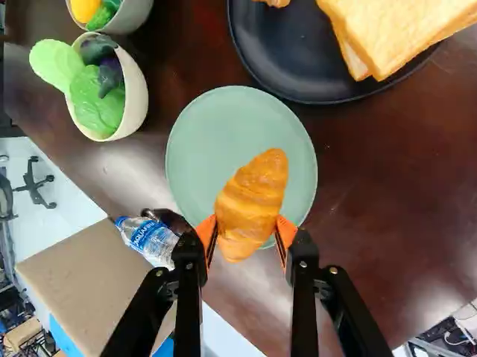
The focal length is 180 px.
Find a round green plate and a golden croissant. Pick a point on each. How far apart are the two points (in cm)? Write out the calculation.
Round green plate: pixel (202, 149), depth: about 29.9 cm
Golden croissant: pixel (253, 201), depth: about 16.0 cm
Difference in the image plane: about 11.0 cm
Depth difference = 29.9 - 16.0 = 13.9 cm
Total distance = sqrt(difference in the image plane^2 + depth difference^2) = sqrt(11.0^2 + 13.9^2) = 17.7 cm
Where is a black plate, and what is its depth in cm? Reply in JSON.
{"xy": [294, 82], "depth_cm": 22.7}
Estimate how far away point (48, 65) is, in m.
0.239
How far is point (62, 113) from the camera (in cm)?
42.3
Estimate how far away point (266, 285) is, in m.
0.321
